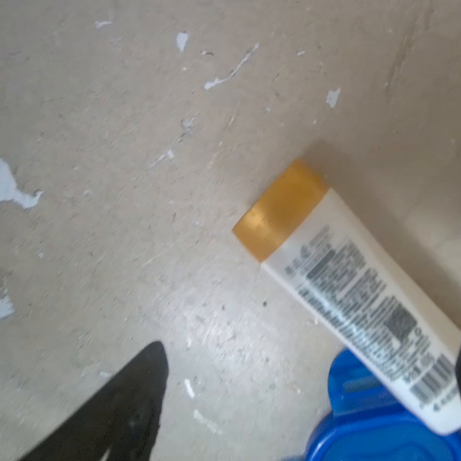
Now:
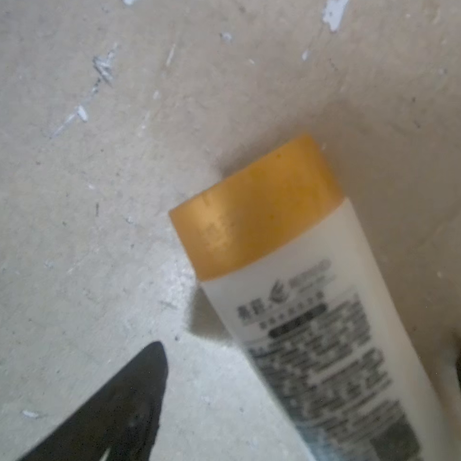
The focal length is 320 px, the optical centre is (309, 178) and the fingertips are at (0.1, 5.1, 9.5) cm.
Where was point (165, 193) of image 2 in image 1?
[222, 205]
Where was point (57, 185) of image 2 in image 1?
[148, 201]
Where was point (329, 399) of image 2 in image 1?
[352, 305]
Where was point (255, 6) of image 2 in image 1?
[285, 93]
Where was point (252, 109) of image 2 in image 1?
[281, 153]
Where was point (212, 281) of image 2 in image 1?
[265, 260]
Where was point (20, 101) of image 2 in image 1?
[127, 146]
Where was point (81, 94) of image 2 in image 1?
[170, 142]
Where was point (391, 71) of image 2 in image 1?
[365, 131]
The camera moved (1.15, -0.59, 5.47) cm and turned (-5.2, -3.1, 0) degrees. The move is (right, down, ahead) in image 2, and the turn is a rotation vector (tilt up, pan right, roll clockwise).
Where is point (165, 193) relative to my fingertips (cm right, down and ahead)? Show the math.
Same point in image 1: (222, 205)
Lens distortion: small
With the camera's turn undone = (222, 205) rotated by (5.2, 3.1, 0) degrees = (241, 176)
Parallax in x = 241 − 165 = 76 px
Pixels from centre = 241 − 309 = -68 px
Depth = (focal length × move right − pixels from centre × move ahead) / parallax = (320 × 1.15 − (-68) × 5.47) / 76 = (368 − (-371.96)) / 76 = 739.96 / 76 = 9.7 cm
Right of the camera = (x − centre x) × depth / focal length = (165 − 309) × 9.7 / 320 = -4.4 cm
Down from the camera = (y − centre y) × depth / focal length = (193 − 178) × 9.7 / 320 = 0.5 cm
Offset = (right, down, depth) − fingertips = (-4.4, 0.5, 9.7) − (0.1, 5.1, 9.5) = (-4.5, -4.6, 0.2) cm
Between the fingers? no
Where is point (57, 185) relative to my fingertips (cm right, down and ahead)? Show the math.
Same point in image 1: (148, 201)
Lens distortion: small
With the camera's turn undone = (148, 201) rotated by (5.2, 3.1, 0) degrees = (169, 172)
Parallax in x = 169 − 57 = 112 px
Pixels from centre = 169 − 309 = -140 px
Depth = (focal length × move right − pixels from centre × move ahead) / parallax = (320 × 1.15 − (-140) × 5.47) / 112 = (368 − (-765.8)) / 112 = 1133.8 / 112 = 10.1 cm
Right of the camera = (x − centre x) × depth / focal length = (57 − 309) × 10.1 / 320 = -8.0 cm
Down from the camera = (y − centre y) × depth / focal length = (185 − 178) × 10.1 / 320 = 0.2 cm
Offset = (right, down, depth) − fingertips = (-8.0, 0.2, 10.1) − (0.1, 5.1, 9.5) = (-8.1, -4.9, 0.6) cm
Between the fingers? no
